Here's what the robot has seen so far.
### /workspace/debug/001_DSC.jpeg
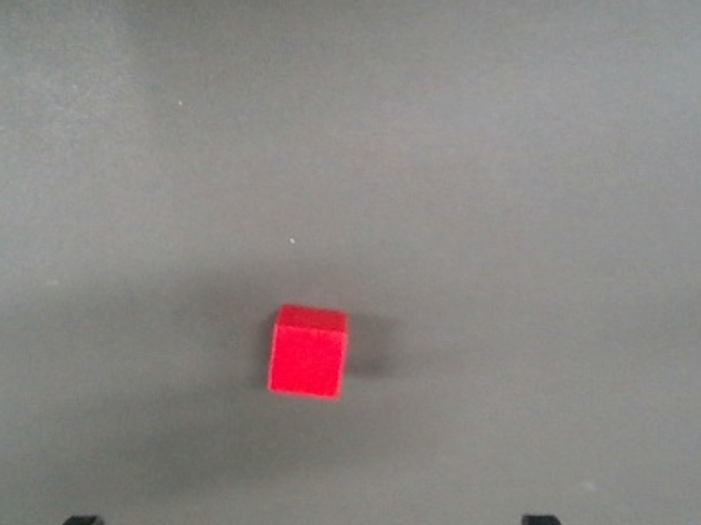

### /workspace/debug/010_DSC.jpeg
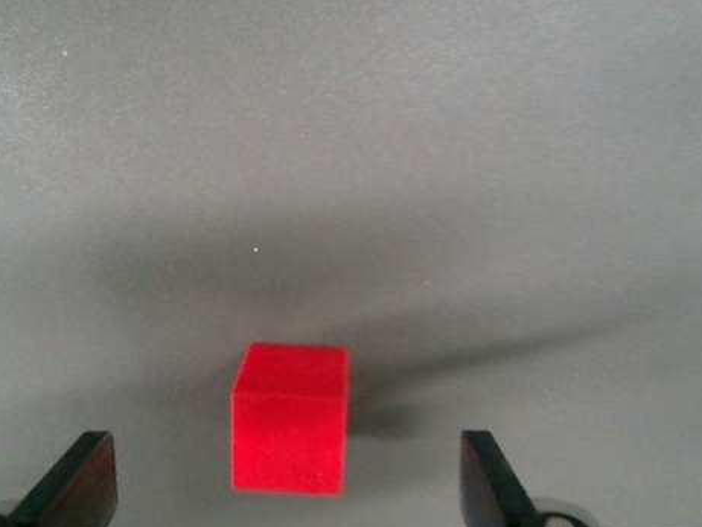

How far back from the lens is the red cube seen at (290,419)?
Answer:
~0.174 m.
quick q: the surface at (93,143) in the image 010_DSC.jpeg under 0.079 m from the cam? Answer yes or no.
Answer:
No.
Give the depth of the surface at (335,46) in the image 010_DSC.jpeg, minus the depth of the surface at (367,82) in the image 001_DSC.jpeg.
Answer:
-0.167 m.
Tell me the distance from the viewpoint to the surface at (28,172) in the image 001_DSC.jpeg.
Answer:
~0.352 m.
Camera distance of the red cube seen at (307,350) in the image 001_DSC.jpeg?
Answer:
~0.340 m.
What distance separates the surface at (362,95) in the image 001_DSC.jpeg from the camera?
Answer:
~0.348 m.
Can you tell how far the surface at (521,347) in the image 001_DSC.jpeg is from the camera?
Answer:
~0.376 m.
